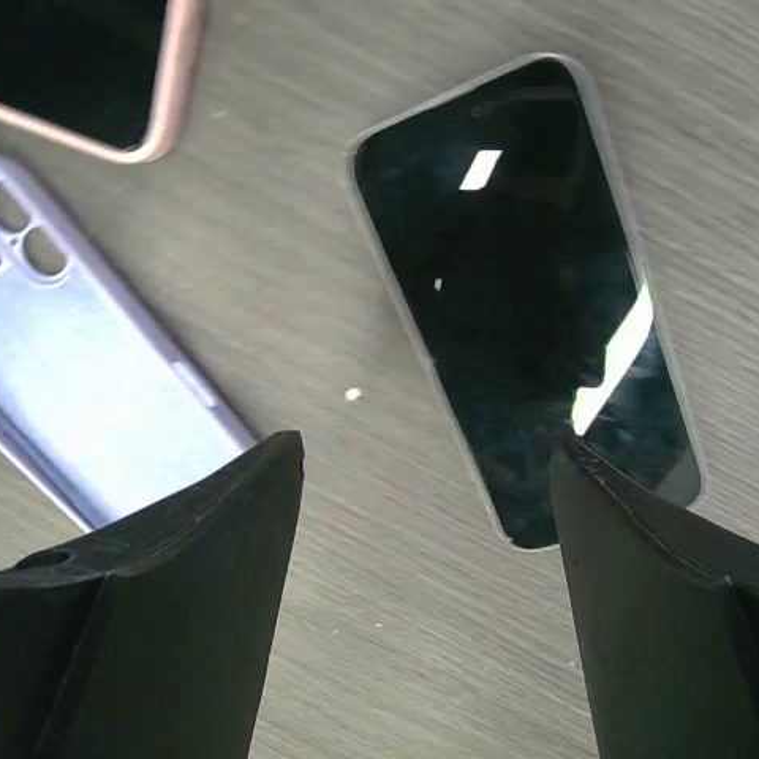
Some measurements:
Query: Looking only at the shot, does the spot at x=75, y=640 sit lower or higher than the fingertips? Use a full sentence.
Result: The spot at x=75, y=640 is lower in the shot.
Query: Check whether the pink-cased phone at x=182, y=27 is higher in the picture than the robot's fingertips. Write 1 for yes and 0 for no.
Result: 1.
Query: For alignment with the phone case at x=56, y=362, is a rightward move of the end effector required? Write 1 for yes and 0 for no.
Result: 0
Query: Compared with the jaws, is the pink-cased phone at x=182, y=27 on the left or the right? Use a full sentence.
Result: In this image, the pink-cased phone at x=182, y=27 sits on the gripper's left.
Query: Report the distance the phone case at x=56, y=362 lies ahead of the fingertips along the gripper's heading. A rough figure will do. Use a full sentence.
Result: In the gripper's forward direction, the gap from the tips to the phone case at x=56, y=362 measures 61 mm.
